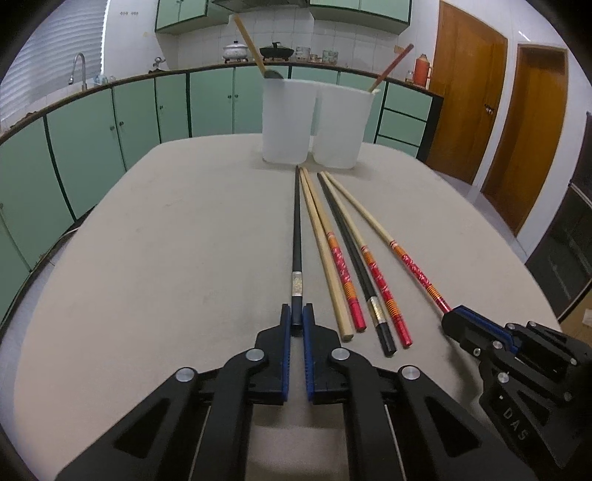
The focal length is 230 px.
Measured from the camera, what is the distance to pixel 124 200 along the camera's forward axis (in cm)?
21.5

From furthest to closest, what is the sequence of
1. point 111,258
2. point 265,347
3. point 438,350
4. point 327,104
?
1. point 327,104
2. point 111,258
3. point 438,350
4. point 265,347

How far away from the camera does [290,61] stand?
1255 millimetres

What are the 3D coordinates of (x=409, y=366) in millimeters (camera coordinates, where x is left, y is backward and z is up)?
(-42, -70, -43)

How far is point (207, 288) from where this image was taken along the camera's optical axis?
0.471 feet

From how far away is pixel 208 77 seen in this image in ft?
4.55

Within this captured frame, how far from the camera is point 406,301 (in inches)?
5.90

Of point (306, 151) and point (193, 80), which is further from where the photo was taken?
point (193, 80)

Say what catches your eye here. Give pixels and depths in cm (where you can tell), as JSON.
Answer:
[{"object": "sink tap", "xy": [83, 72]}, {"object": "beige table", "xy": [148, 259], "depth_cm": 15.5}, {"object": "plain wooden chopstick", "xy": [326, 259], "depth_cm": 16.7}]

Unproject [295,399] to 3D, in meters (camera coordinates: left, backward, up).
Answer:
(0.000, -0.098, -0.075)

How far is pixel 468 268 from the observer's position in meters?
0.18

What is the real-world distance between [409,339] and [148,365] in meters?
0.16

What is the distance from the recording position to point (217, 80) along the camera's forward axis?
140.8cm

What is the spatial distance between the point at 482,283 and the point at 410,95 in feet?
5.66

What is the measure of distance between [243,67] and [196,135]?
0.79 meters

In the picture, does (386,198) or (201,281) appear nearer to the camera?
(201,281)

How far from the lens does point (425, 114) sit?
4.241ft
